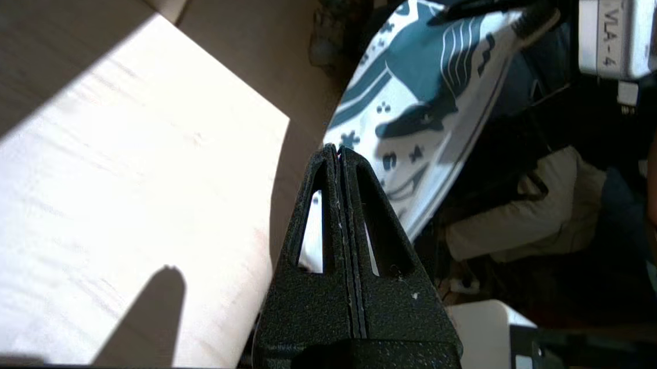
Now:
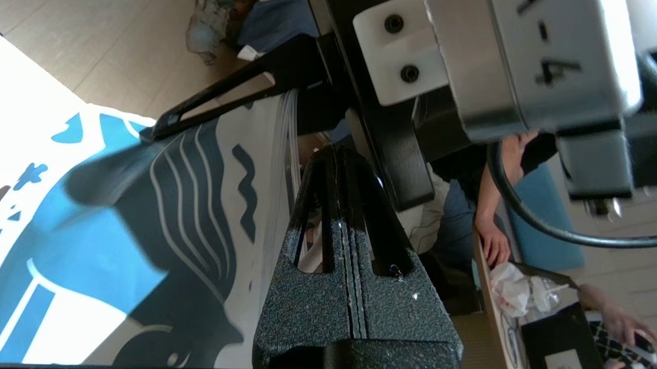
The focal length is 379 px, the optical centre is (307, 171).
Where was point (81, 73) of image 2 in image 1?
hidden
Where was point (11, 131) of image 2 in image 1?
[234, 131]
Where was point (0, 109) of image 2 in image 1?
[226, 116]
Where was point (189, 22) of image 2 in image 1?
[309, 39]
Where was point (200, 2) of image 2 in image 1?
[318, 18]
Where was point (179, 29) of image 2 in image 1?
[301, 47]
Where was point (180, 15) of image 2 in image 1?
[301, 34]
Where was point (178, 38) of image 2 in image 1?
[300, 55]
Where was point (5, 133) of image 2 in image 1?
[231, 132]
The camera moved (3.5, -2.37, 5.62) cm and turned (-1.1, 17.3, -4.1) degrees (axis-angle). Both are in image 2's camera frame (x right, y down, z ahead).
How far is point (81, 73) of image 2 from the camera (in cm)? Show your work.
In image 1: hidden, so can't triangulate
Depth by eye ≈ 109.2 cm
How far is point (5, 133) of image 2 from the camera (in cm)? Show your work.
In image 1: (231, 132)
Lens distortion: small
With the camera's turn undone = (231, 132) rotated by (1.1, -17.3, 4.1) degrees = (104, 109)
Shift in x = 104 - 5 = 99 px
Pixels from centre = 104 - 307 = -203 px
Depth = (focal length · move right - pixels from centre · move ahead) / shift = (379 · 3.5 - (-203) · 5.62) / 99 = (1326.5 - (-1140.86)) / 99 = 2467.36 / 99 = 24.9 cm
